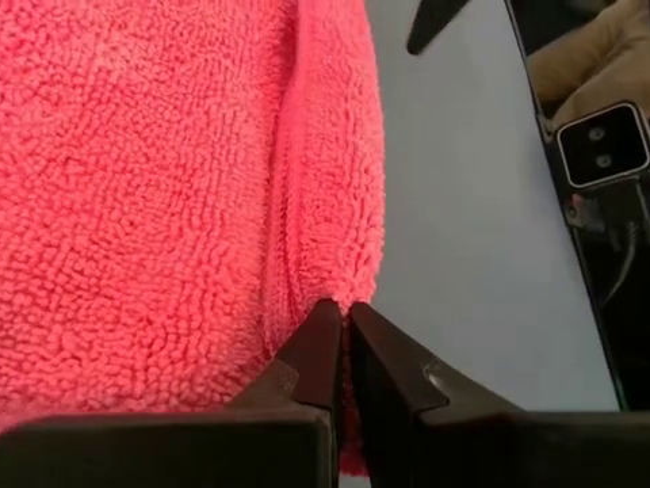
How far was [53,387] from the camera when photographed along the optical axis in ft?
0.274

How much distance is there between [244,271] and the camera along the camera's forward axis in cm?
11.3

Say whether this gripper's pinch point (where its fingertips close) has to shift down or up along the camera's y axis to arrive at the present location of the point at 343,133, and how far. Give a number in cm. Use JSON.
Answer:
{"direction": "up", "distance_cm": 5.1}

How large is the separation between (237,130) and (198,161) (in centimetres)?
1.7

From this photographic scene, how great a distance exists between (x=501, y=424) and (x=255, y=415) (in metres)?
0.021

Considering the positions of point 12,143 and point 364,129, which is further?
point 364,129

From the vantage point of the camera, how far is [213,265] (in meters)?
0.109

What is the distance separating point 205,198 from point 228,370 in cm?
4.4

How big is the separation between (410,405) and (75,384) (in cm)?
6.8

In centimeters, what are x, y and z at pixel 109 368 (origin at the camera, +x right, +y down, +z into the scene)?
(-4.6, 2.6, 9.0)

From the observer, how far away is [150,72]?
11.3 centimetres

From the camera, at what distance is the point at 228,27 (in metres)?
0.132

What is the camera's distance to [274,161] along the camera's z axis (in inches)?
5.04

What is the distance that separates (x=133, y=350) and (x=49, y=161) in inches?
1.80

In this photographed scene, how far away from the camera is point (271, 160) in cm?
12.9

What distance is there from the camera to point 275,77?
137 mm

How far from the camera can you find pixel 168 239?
0.345ft

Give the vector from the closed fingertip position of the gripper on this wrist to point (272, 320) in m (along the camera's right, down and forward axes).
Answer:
(-0.018, 0.000, 0.002)

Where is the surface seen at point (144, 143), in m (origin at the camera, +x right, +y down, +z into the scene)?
(-0.045, -0.025, 0.108)

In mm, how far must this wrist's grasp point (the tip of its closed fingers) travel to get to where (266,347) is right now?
21

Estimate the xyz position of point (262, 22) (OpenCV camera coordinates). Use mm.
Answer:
(-20, -71, 139)

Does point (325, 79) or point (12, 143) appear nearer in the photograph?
point (12, 143)
